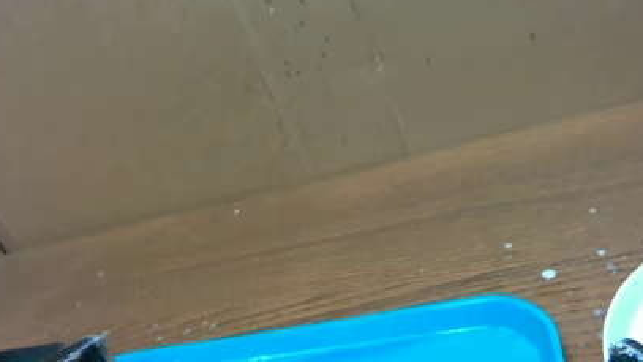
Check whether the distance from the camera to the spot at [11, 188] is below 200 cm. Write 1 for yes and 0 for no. 1
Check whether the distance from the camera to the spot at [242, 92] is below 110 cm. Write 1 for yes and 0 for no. 1
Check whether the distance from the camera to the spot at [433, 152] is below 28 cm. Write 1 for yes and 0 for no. 0
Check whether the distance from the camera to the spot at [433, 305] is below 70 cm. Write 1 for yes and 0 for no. 1
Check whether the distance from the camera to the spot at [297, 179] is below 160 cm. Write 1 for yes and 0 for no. 1
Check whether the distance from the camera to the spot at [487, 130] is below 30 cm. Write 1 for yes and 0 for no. 0
